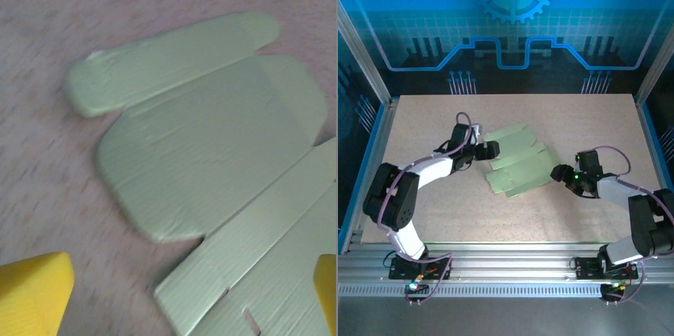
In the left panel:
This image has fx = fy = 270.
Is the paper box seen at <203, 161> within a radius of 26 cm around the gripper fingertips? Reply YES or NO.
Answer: YES
